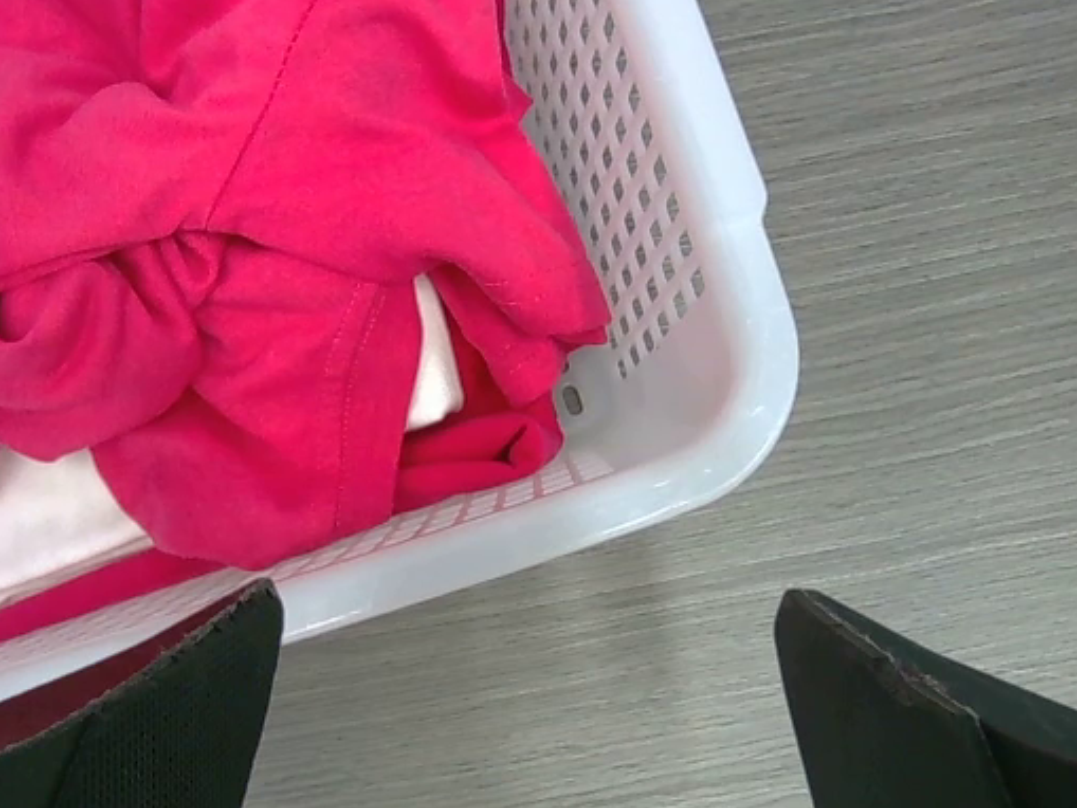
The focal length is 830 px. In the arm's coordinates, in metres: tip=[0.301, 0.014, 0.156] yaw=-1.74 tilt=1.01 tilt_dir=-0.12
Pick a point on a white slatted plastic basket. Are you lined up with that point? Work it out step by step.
White slatted plastic basket: pixel (686, 451)
Where the gripper would land, going straight down: (568, 604)
Error right in the picture ≈ 0.032 m
Error up in the picture ≈ 0.035 m
Picture right, in the arm's axes = (cos(yaw), sin(yaw)) = (cos(-1.74), sin(-1.74)) = (-0.168, -0.986)
Picture up, in the arm's axes = (-sin(yaw), cos(yaw)) = (0.986, -0.168)
Move = error right × picture right + error up × picture up = 0.032 × (-0.168, -0.986) + 0.035 × (0.986, -0.168) = (0.029, -0.037) m
Target = tip + move = (0.301, 0.014) + (0.029, -0.037) = (0.330, -0.023) m
Distance to move = √(0.029² + (-0.037)²) = 0.047 m
Lined up (within 0.02 m)? 0.047 ≥ 0.02, so no
